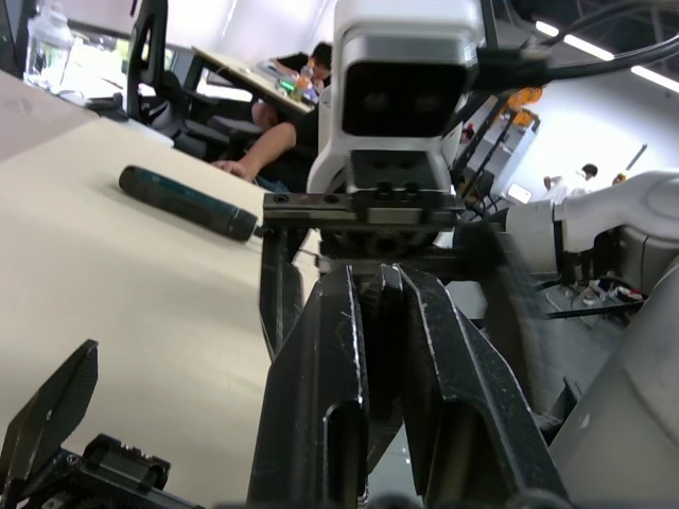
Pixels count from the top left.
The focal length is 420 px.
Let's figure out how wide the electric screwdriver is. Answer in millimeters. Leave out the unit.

36

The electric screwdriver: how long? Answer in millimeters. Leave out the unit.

169

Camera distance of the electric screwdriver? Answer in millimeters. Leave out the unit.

501

